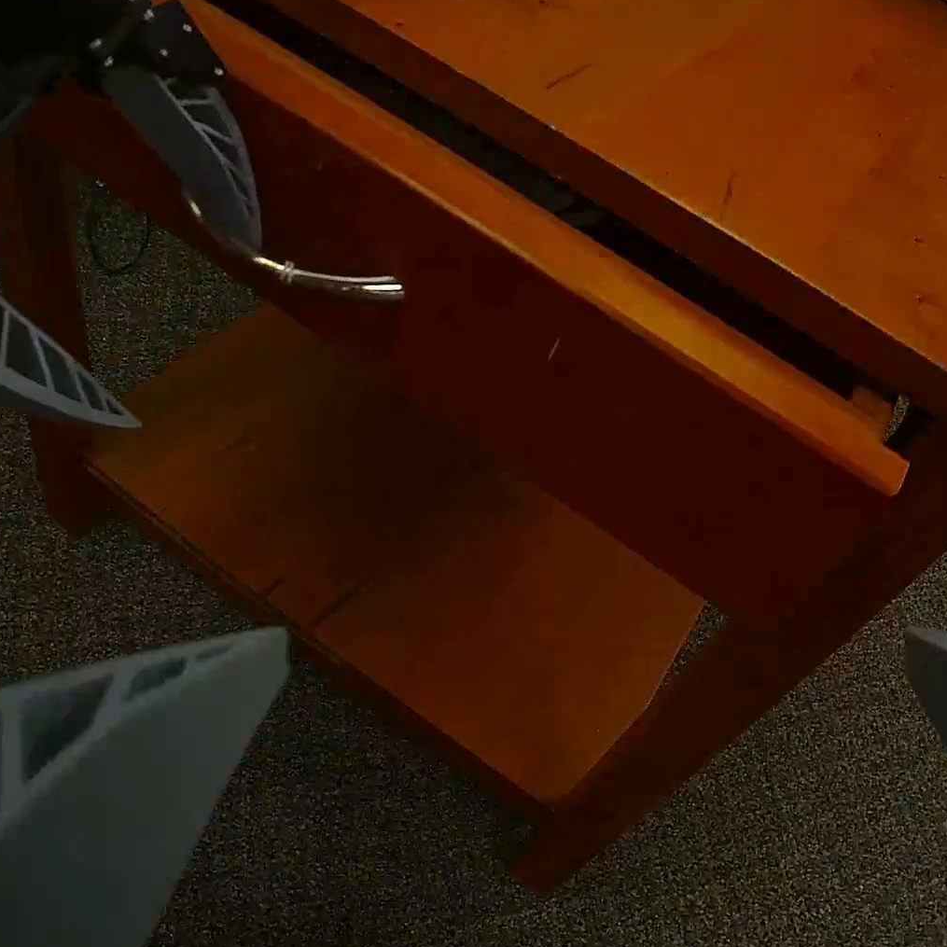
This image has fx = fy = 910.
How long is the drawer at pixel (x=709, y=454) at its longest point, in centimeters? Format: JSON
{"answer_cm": 25.6}
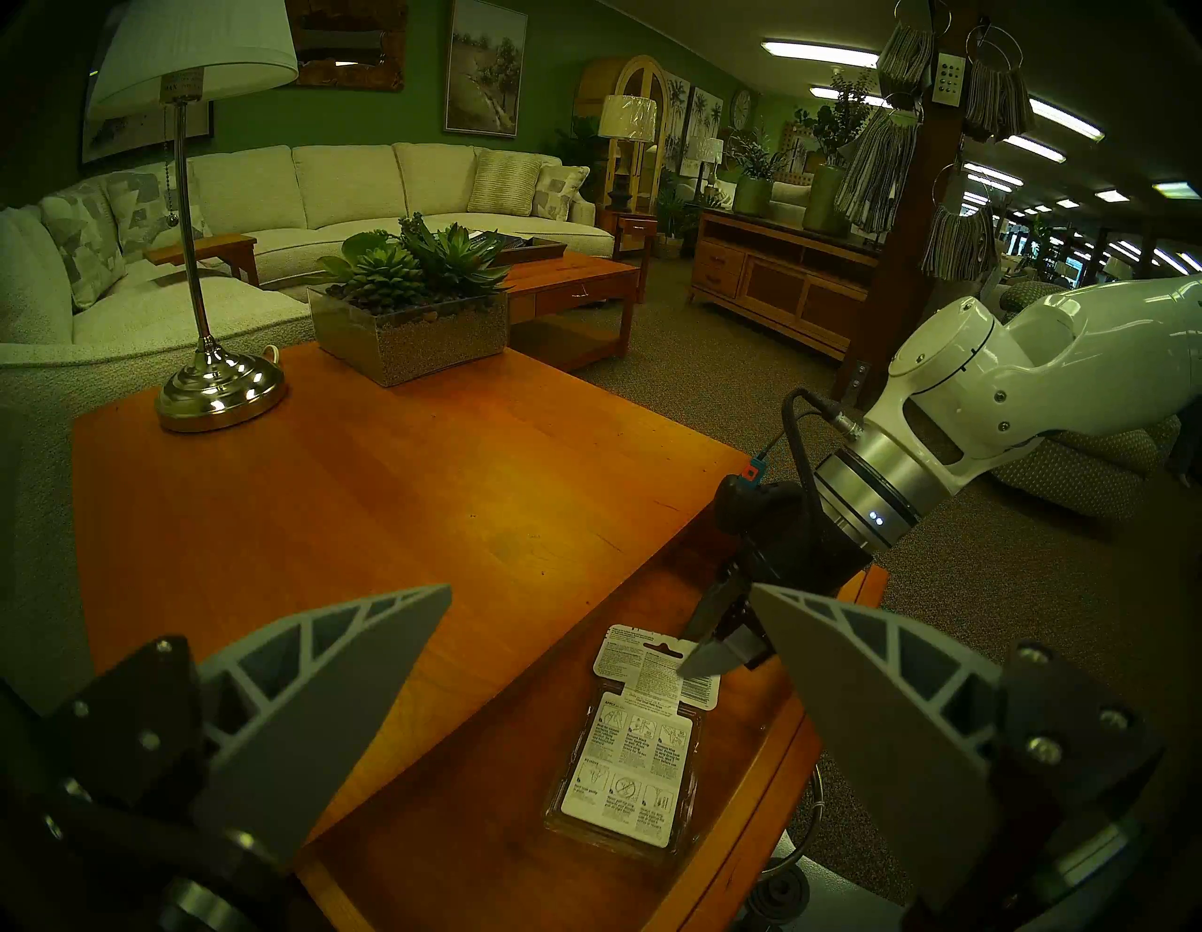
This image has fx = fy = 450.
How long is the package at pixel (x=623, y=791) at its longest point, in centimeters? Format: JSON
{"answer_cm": 16.1}
